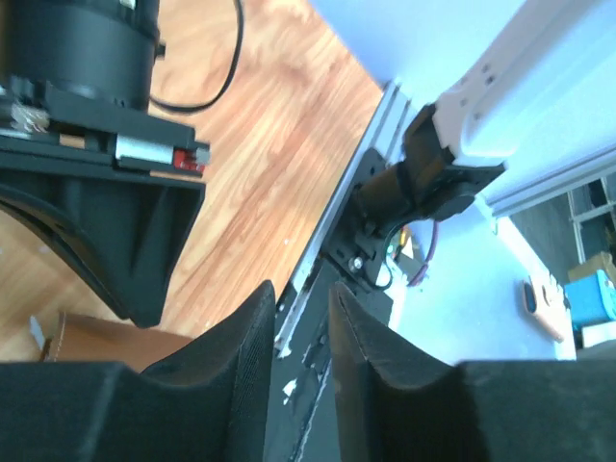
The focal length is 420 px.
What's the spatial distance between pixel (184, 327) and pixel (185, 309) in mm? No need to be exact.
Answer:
12
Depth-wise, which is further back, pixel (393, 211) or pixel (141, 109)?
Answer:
pixel (393, 211)
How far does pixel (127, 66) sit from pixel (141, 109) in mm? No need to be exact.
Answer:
17
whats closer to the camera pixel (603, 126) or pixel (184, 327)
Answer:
pixel (184, 327)
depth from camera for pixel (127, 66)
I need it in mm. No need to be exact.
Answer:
159
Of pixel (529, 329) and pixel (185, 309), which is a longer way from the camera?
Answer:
pixel (529, 329)
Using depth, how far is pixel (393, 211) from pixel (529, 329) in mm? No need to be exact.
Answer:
392
